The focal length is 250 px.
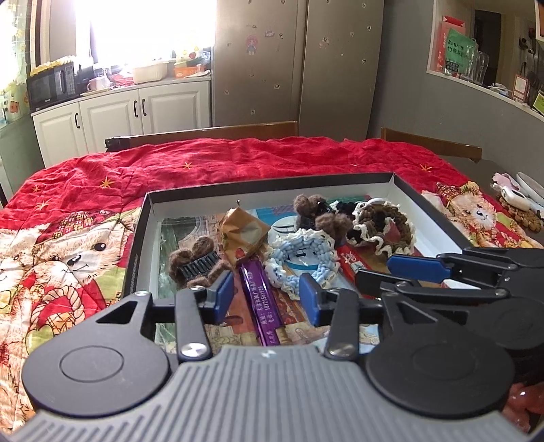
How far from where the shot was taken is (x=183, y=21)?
54.73 inches

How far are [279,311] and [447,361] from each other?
0.490 feet

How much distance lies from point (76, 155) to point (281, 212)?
1.80 metres

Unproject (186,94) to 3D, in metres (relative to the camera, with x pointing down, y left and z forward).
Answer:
(-0.756, 0.514, 1.378)

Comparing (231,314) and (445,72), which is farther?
(445,72)

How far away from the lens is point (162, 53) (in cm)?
148.9

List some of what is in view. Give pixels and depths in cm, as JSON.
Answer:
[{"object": "pale blue crocheted scrunchie", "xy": [301, 256], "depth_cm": 21.6}, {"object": "folded tan packet", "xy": [243, 234], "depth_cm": 21.4}, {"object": "red quilted cloth", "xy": [237, 159], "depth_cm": 40.2}]

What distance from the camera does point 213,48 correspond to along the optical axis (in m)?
0.97

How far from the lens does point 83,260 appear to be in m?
0.21

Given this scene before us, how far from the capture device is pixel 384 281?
15.6 cm

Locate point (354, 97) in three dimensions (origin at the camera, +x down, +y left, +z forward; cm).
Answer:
(-67.4, -48.0, 126.3)

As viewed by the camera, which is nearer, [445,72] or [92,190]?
[92,190]

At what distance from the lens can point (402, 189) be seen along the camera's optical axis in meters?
0.31

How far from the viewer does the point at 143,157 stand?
0.40m

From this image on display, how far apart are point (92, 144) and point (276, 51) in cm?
131.3

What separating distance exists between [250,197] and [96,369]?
0.24 m

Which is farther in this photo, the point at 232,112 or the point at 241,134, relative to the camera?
the point at 232,112

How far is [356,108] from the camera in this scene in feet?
4.28
